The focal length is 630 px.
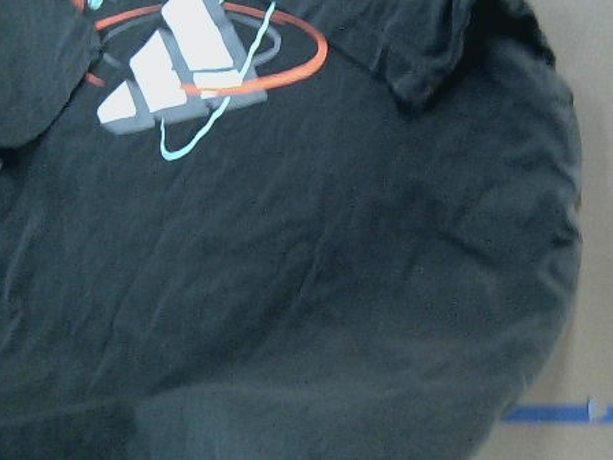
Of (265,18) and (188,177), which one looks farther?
(188,177)

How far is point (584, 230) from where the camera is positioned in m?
0.355

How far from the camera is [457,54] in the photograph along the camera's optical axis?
0.380 metres

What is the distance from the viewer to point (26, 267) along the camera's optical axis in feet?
1.822

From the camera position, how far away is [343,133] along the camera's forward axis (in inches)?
16.08

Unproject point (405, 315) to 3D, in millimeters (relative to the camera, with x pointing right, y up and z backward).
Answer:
(59, -50, -373)

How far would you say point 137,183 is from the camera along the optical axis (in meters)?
0.508

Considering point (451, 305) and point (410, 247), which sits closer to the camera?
point (451, 305)

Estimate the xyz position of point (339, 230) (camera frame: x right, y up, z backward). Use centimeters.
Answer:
(2.2, 0.0, -41.3)

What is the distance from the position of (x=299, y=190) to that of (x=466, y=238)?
0.119 meters

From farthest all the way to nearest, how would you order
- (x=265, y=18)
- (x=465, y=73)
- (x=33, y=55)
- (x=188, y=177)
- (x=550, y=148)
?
(x=33, y=55)
(x=188, y=177)
(x=265, y=18)
(x=465, y=73)
(x=550, y=148)

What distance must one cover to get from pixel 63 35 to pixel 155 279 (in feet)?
0.758

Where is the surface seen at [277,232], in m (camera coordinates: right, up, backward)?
(-0.019, -0.002, -0.435)

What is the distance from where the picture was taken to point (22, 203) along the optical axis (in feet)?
1.873

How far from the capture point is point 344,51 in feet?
1.363

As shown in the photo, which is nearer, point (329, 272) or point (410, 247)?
point (410, 247)

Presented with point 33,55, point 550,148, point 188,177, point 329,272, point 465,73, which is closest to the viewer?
point 550,148

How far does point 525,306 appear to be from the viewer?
34.2cm

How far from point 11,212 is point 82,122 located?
4.34 inches

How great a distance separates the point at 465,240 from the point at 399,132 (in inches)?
3.17

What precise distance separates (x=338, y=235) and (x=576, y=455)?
0.192m

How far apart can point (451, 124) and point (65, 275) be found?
345 millimetres

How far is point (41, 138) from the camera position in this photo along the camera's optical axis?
1.826 feet
